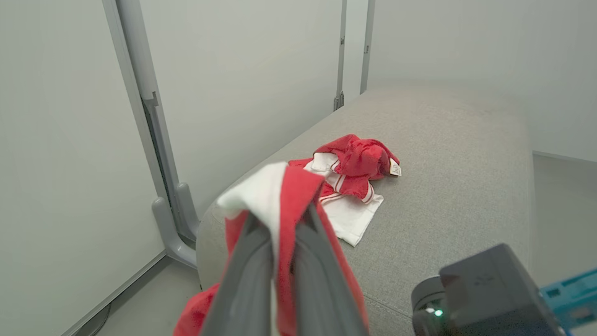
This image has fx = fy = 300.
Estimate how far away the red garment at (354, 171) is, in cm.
49.3
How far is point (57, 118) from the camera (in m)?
0.53
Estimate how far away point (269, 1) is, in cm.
95.0
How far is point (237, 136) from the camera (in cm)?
99.3
